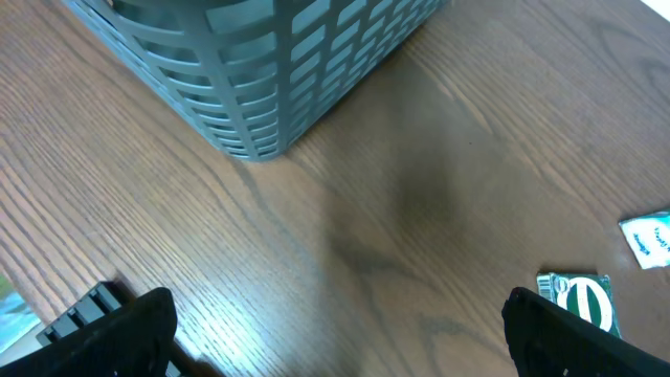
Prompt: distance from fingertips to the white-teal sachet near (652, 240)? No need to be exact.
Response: 17 inches from the fingertips.

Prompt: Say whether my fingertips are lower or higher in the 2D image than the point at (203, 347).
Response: In the 2D image, the fingertips appear higher than the point at (203, 347).

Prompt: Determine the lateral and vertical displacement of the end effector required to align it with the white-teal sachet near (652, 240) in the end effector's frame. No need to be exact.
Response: It's 13 inches to the right and 5 inches down in the gripper's frame.

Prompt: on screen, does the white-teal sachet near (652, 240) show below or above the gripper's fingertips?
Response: The white-teal sachet near (652, 240) appears above the gripper's fingertips in the shot.

